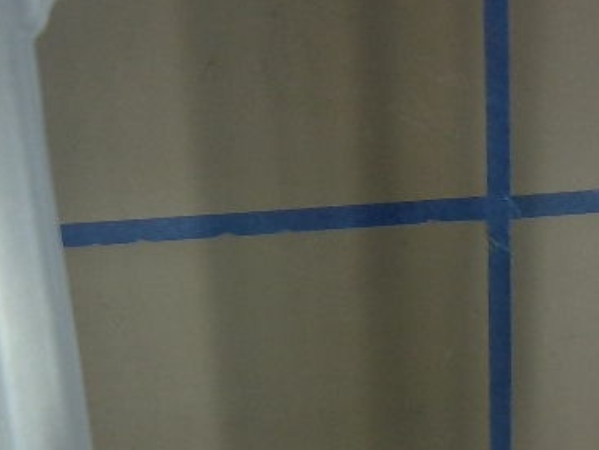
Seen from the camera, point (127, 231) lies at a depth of 31.8 cm.
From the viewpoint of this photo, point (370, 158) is 31.0 cm away.
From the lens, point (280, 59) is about 30.2 cm away.
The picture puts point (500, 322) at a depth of 32.5 cm.
